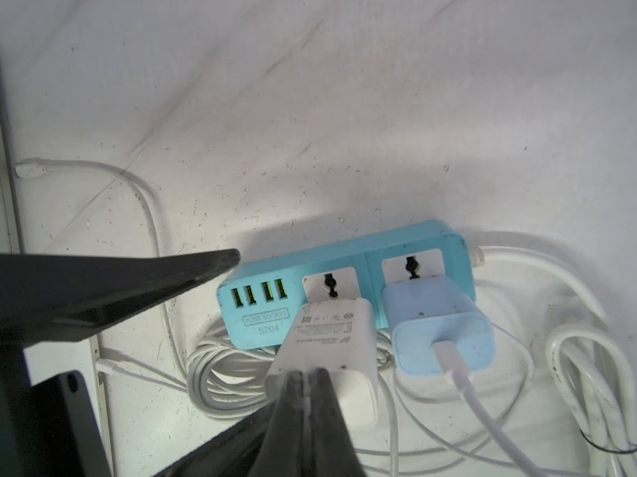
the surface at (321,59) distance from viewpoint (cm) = 16.7
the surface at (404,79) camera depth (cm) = 16.5
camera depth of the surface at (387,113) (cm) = 17.0
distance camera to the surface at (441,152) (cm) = 17.2
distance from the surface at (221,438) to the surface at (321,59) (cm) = 18.6
